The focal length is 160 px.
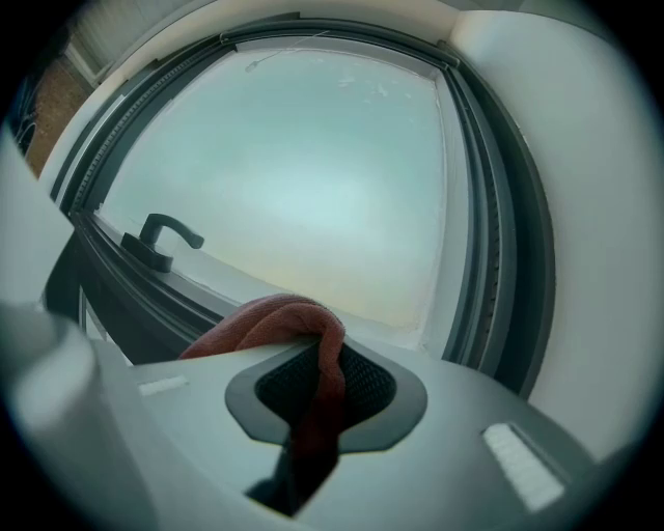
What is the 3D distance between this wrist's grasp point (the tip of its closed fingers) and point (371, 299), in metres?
0.089

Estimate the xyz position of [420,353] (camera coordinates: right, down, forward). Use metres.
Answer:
(0.105, 0.110, 0.155)

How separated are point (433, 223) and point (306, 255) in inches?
7.09

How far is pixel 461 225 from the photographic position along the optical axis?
0.166m

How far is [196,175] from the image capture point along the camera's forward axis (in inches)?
7.14

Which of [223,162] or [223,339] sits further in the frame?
[223,162]

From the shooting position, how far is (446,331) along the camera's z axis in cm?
13.8

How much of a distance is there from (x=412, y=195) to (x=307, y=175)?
0.486 feet

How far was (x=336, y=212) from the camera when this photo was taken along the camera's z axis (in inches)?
7.38

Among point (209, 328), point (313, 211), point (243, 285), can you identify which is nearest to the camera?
point (209, 328)

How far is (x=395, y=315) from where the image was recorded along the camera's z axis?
176 mm

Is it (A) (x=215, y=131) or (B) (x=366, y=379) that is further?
(A) (x=215, y=131)

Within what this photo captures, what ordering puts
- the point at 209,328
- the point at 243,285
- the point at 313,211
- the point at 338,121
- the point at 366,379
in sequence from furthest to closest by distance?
the point at 338,121 → the point at 313,211 → the point at 243,285 → the point at 209,328 → the point at 366,379

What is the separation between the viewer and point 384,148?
0.210 metres

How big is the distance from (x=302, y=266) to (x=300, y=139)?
0.623 ft

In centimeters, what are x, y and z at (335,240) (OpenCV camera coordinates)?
(0.5, -2.3, 18.2)

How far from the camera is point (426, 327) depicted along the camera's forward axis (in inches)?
6.56

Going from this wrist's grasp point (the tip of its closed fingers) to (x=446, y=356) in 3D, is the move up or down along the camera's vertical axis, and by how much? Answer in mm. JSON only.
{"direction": "down", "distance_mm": 44}

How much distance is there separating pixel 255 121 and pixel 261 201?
0.171 m

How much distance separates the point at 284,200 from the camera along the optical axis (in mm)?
184

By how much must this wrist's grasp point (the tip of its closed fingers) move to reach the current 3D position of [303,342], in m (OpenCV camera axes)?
(-0.009, -0.004, -0.020)

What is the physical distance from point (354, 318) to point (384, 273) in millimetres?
64

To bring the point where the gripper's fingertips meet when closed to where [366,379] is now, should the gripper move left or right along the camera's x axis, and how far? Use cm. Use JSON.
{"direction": "right", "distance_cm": 2.6}

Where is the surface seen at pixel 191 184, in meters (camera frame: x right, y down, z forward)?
(-0.213, -0.116, 0.179)

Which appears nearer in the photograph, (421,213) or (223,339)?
(223,339)

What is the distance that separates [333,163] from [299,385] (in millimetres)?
240

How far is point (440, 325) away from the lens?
0.150 meters
